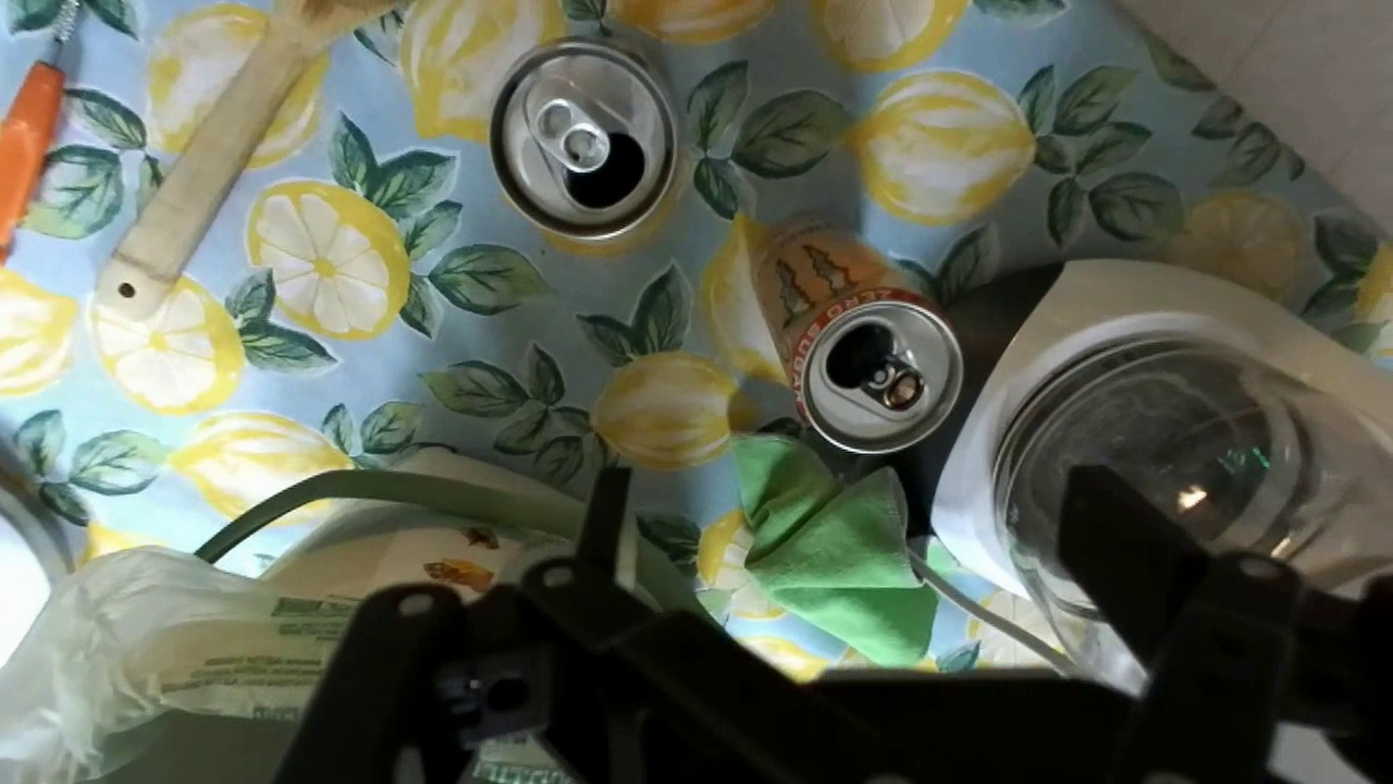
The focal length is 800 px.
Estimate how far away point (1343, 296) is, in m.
0.419
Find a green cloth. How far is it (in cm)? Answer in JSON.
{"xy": [824, 562], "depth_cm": 42.2}
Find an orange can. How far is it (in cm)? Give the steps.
Pixel: (863, 335)
Edges: (782, 359), (934, 303)
Size in the image = sqrt((934 - 782)^2 + (359 - 303)^2) = 162 px
Real size: about 5.3 cm
Distance = focal length * real size / size in the image = 800 * 5.3 / 162 = 26.2 cm
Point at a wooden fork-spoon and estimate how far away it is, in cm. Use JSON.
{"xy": [143, 270], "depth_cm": 38.3}
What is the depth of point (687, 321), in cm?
41.3
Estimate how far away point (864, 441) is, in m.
0.271
